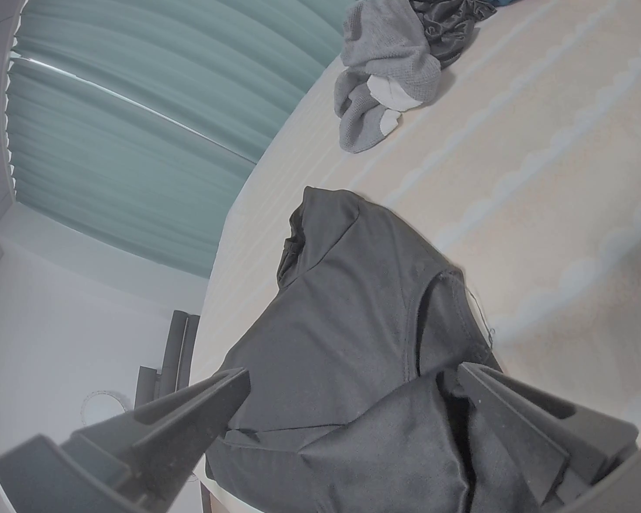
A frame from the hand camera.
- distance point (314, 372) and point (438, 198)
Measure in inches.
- 8.1 in
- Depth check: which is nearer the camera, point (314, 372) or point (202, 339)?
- Point (314, 372) is in front.
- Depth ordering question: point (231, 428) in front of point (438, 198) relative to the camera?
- no
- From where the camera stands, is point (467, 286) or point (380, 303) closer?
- Looks like point (467, 286).
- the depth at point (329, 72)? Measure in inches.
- Its depth is about 30.9 in.
